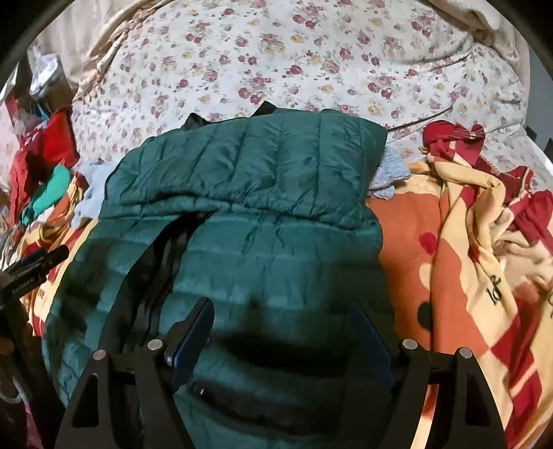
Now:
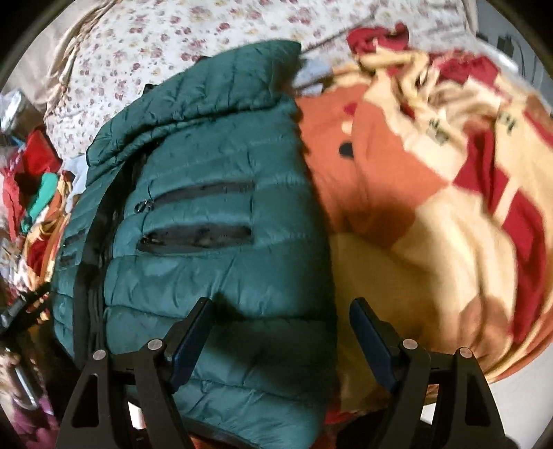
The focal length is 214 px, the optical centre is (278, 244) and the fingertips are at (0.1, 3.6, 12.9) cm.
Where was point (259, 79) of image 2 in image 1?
[349, 184]
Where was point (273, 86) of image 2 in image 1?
[362, 198]
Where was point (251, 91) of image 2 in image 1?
[341, 202]
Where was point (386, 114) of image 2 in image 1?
[461, 267]
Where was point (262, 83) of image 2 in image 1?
[353, 193]
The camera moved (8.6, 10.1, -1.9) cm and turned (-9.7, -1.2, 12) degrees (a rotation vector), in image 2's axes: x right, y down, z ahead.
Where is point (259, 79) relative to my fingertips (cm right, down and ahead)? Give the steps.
In image 1: (349, 184)
Lens distortion: too large to triangulate
Depth ≈ 21.1 cm
Right of the camera ≈ -2.5 cm
Down from the camera ≈ -21.1 cm
Offset = (right, down, depth) - fingertips = (-2.5, -21.1, 21.1) - (0.1, 3.6, 12.9) = (-2.6, -24.7, 8.2) cm
If I closed now, would that point be between the fingertips? no
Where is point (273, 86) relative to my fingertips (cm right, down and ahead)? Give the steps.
In image 1: (362, 198)
Lens distortion: too large to triangulate
Depth ≈ 21.7 cm
Right of the camera ≈ -0.7 cm
Down from the camera ≈ -20.2 cm
Offset = (right, down, depth) - fingertips = (-0.7, -20.2, 21.7) - (0.1, 3.6, 12.9) = (-0.8, -23.8, 8.8) cm
If I closed now, would that point be between the fingertips? no
